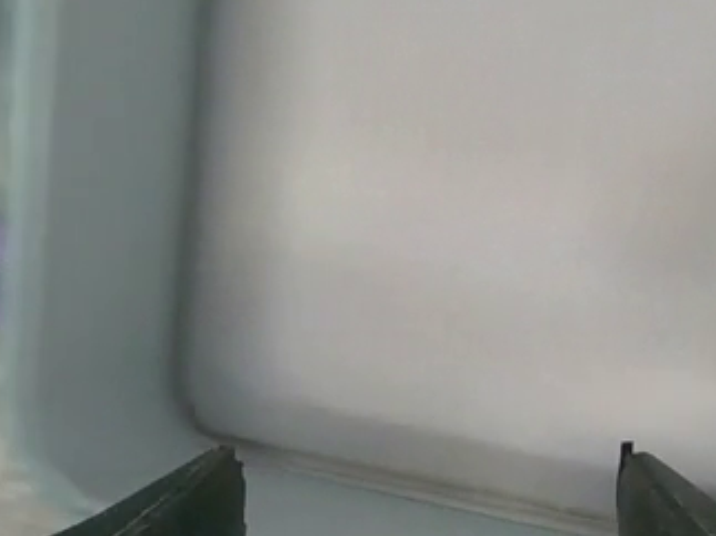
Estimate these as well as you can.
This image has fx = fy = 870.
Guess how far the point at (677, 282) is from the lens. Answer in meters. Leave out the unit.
0.268
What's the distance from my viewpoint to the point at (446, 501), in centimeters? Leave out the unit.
28.0
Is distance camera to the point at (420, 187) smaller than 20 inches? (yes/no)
Yes
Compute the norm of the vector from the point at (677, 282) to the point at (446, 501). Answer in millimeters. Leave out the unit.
103
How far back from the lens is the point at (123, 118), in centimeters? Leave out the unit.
29.4
